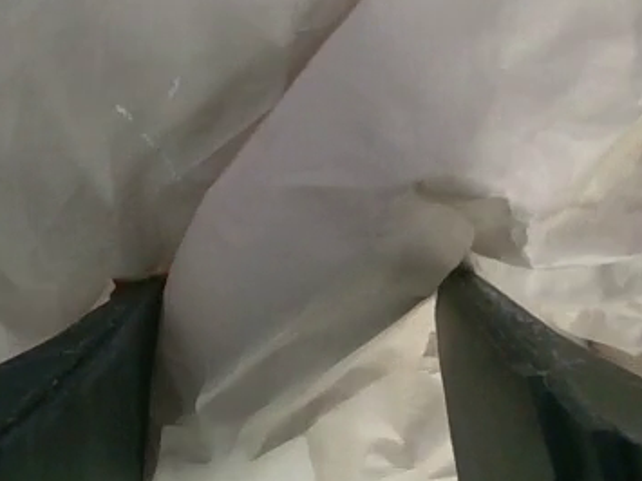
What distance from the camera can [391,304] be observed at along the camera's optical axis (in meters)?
0.140

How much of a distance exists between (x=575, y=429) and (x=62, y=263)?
3.57 inches

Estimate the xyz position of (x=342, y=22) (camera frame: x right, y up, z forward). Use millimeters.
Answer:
(3, 36, 125)

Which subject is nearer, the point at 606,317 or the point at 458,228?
the point at 458,228

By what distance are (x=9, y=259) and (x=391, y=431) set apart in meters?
0.080

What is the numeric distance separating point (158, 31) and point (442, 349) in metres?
0.075

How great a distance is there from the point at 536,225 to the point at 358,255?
35mm

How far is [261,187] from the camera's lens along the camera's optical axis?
12.7cm

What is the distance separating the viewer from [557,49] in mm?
129

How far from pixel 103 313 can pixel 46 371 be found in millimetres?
24

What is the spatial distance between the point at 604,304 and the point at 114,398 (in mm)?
97

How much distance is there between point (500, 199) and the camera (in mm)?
136

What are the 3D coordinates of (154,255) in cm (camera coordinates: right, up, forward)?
(-2.9, -0.3, 13.6)

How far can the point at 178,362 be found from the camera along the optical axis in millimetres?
136

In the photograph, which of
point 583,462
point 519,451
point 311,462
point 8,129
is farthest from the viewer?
point 311,462

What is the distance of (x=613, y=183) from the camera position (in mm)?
148

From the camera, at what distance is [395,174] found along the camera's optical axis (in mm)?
130

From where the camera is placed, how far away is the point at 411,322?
0.490ft

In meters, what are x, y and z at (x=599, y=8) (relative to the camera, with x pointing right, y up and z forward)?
(0.047, 0.039, 0.129)

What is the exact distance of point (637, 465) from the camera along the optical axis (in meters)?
0.061

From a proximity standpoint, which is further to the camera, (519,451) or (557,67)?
(557,67)

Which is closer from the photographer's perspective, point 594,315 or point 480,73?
point 480,73

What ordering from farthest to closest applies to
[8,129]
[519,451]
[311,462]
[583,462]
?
[311,462], [8,129], [519,451], [583,462]
